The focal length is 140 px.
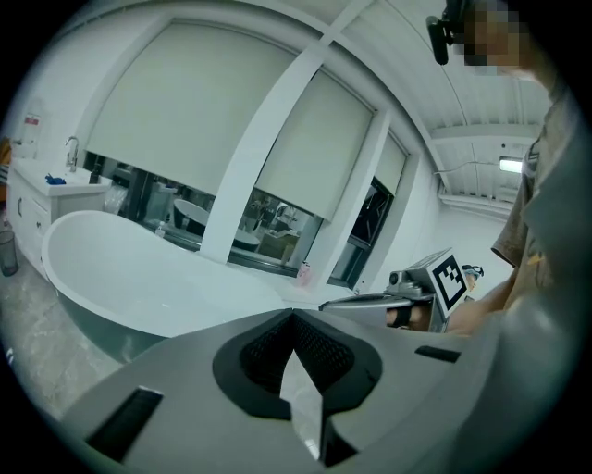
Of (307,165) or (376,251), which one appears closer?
(307,165)

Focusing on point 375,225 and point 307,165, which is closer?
point 307,165

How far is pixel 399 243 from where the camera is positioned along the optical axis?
1.563 m

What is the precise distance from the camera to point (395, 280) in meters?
0.178

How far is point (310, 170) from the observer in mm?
1108

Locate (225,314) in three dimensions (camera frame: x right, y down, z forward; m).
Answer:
(-0.495, 0.540, 0.845)

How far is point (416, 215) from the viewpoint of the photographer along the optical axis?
5.244 feet

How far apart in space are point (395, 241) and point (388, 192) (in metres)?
0.631

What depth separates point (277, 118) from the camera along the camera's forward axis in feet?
2.578

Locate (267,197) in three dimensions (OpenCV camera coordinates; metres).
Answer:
(-0.271, -0.381, 1.296)

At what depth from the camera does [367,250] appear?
173.2 cm

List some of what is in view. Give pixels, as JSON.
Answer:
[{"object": "tub", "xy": [139, 288]}]

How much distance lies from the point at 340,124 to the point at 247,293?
1.668 metres

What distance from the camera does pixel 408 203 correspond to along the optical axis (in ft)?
4.782

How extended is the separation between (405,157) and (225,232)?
239.1 cm

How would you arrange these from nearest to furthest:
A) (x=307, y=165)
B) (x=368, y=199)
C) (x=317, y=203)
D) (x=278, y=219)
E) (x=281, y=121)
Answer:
1. (x=281, y=121)
2. (x=307, y=165)
3. (x=317, y=203)
4. (x=278, y=219)
5. (x=368, y=199)

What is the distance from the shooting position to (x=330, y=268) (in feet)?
4.009

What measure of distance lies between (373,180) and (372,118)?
2.394ft
